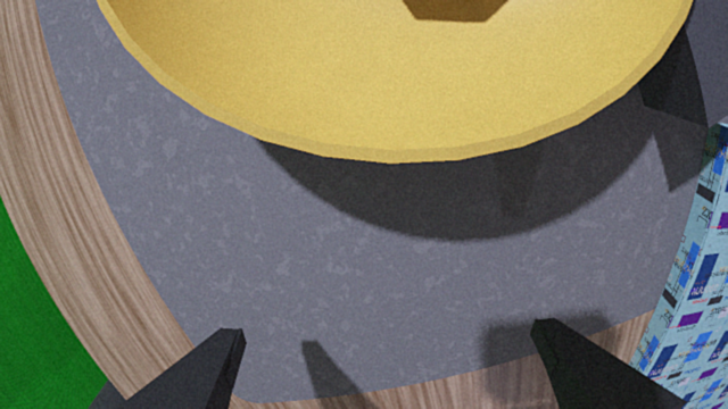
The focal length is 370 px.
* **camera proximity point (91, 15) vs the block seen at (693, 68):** the block seen at (693, 68)
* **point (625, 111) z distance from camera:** 111 mm
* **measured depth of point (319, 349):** 164 mm
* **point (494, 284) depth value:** 143 mm
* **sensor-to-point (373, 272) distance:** 144 mm
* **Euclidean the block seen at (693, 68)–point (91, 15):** 213 mm
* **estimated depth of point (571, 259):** 136 mm
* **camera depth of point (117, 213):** 144 mm
